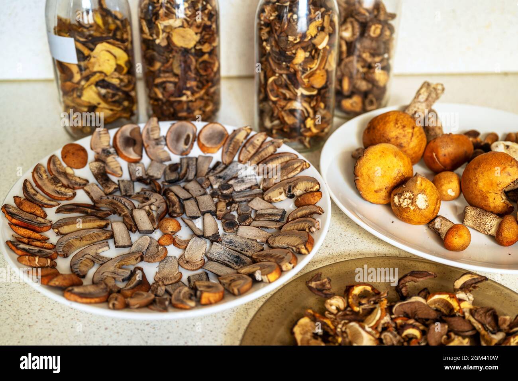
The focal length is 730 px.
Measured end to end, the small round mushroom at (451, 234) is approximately 3.6 centimeters.
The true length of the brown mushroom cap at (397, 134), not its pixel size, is 5.6 centimeters.
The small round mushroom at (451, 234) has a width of 2.3 centimeters.
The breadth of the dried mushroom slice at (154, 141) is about 2.1 centimeters.
